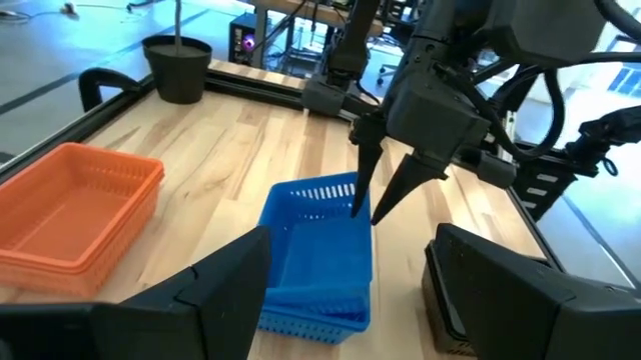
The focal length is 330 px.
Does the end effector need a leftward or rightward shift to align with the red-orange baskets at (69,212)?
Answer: left
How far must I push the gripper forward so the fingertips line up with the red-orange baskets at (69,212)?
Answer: roughly 23.0 cm
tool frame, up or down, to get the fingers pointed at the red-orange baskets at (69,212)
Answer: down
